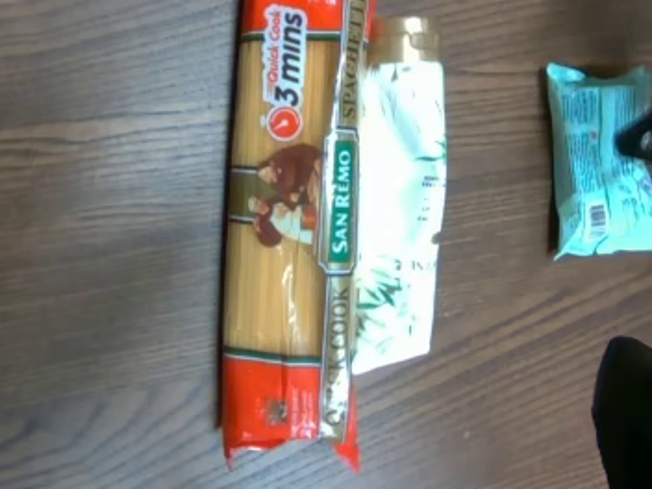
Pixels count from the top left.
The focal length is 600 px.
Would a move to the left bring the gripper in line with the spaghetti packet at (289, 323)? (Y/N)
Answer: N.
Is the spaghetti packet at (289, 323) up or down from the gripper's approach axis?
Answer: It's down in the gripper's frame.
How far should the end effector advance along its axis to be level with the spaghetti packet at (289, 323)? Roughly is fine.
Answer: 19 cm or so.
